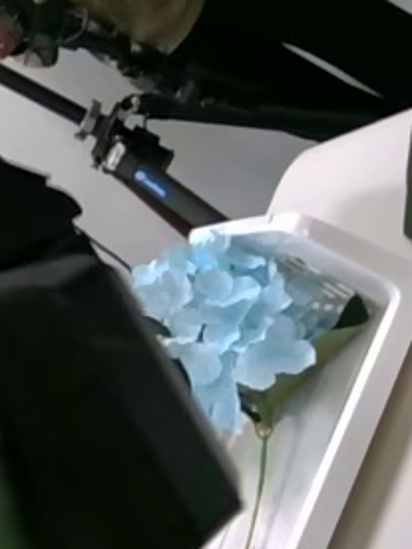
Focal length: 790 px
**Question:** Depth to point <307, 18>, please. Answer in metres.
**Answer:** Roughly 1.593m.

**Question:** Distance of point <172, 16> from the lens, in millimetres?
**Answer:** Roughly 1517mm.

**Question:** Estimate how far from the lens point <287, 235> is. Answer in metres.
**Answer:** Roughly 0.536m.

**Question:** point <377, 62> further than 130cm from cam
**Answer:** Yep.

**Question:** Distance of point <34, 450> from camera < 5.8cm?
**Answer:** Nope.

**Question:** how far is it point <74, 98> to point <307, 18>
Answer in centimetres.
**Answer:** Roughly 82.3cm.

